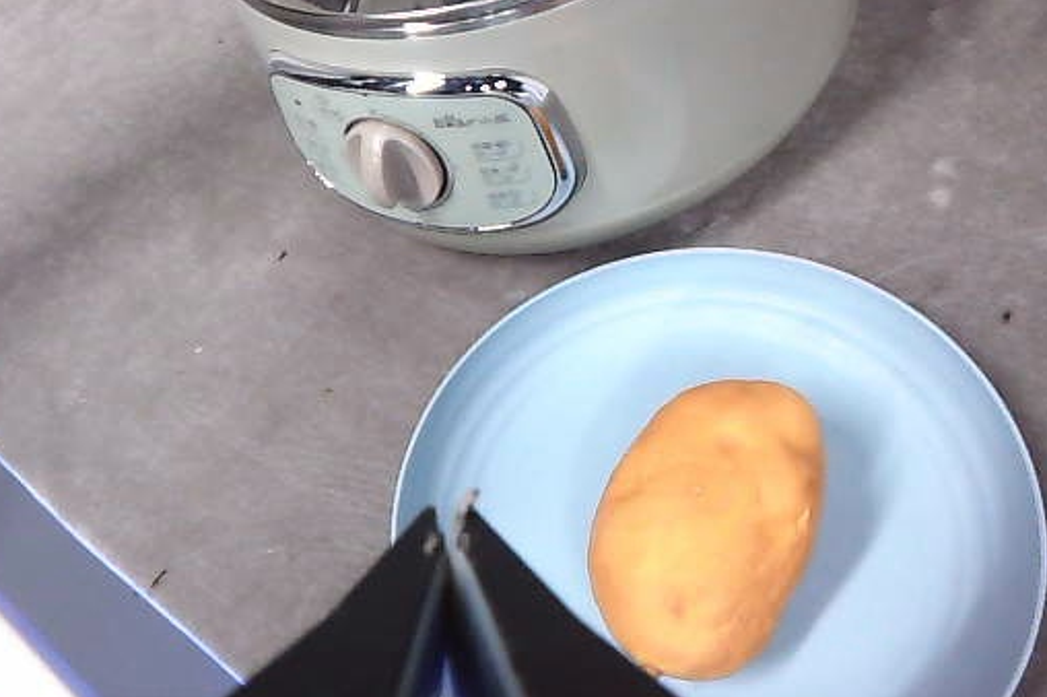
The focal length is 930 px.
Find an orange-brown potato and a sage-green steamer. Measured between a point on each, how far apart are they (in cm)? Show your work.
Orange-brown potato: at (712, 522), depth: about 25.8 cm
Sage-green steamer: at (703, 85), depth: about 31.4 cm
Gap across the image: about 13.8 cm
Depth gap = 31.4 - 25.8 = 5.6 cm
Total distance = sqrt(gap across the image^2 + depth gap^2) = sqrt(13.8^2 + 5.6^2) = 14.9 cm
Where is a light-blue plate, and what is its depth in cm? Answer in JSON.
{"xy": [538, 378], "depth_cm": 35.8}
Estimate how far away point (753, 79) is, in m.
0.32
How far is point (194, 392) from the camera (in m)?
0.42
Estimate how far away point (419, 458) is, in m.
0.34
